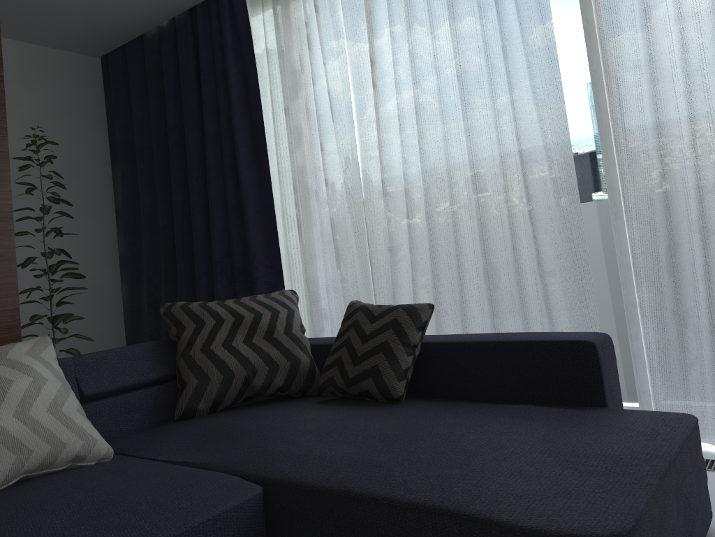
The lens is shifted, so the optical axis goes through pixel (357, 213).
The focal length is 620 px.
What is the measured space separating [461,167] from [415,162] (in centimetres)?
26

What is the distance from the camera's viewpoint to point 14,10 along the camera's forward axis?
12.1 ft

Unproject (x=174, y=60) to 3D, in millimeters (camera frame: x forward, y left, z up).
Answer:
(4107, 1216, 1017)

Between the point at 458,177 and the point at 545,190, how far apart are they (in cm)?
42

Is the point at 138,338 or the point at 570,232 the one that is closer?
the point at 570,232

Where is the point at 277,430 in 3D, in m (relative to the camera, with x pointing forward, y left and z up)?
(1.87, 0.24, -0.66)

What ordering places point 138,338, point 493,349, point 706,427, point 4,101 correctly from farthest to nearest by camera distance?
point 138,338 > point 4,101 > point 706,427 > point 493,349

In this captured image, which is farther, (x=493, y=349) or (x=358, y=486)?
(x=493, y=349)

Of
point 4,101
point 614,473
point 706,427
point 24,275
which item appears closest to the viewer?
point 614,473

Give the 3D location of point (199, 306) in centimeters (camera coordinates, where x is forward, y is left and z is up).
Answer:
(250, 64, -38)

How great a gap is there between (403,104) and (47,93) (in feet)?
8.69

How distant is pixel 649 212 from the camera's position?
2.39m

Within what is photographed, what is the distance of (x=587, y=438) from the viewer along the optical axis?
61.5 inches

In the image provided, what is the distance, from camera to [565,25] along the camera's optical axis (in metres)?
2.70

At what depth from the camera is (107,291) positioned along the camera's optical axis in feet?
14.4

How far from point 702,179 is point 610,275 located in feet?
1.83

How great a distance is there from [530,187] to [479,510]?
1.66 meters

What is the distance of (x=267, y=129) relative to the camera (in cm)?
368

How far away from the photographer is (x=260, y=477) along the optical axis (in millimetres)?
1592

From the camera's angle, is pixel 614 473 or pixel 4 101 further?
pixel 4 101

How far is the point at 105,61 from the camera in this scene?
15.1 feet

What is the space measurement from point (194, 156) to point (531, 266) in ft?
7.37

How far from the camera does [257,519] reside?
150 centimetres
